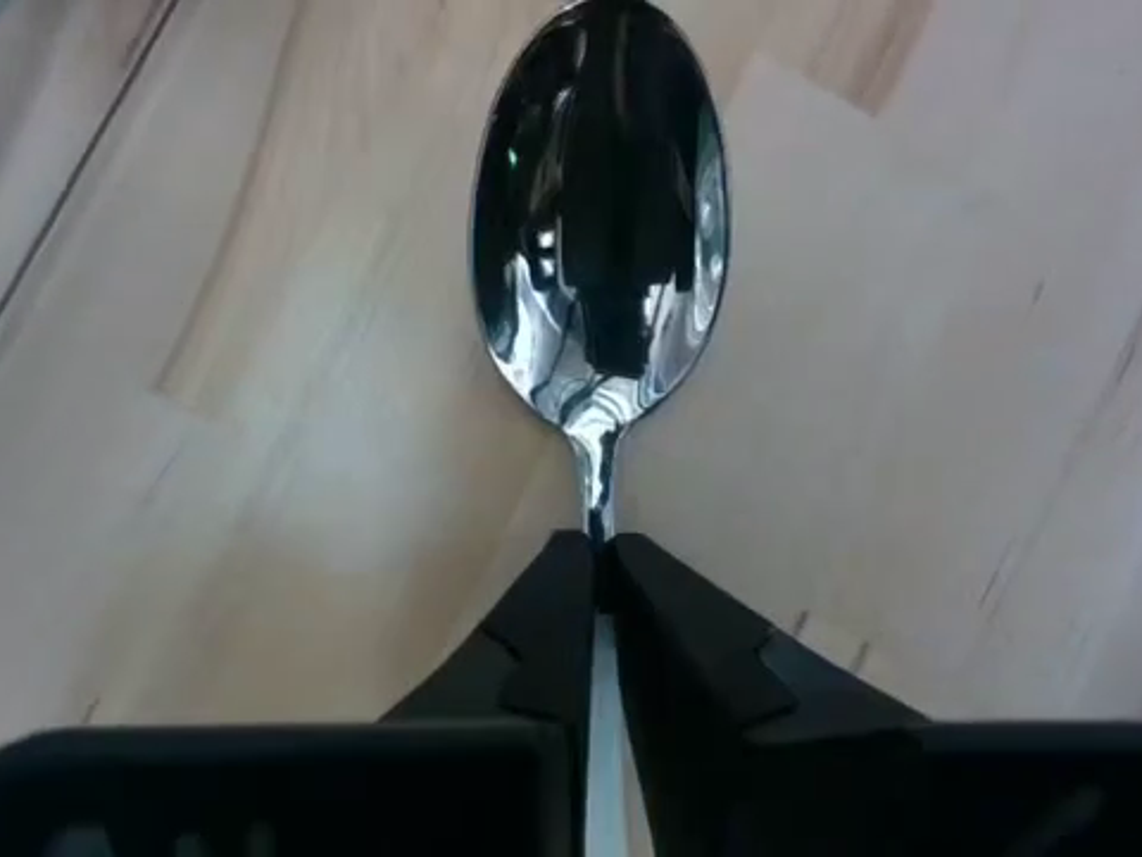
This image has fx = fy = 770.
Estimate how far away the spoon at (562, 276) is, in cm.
8.7
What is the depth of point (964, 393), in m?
0.090
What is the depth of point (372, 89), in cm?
8.5
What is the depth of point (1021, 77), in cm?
8.9
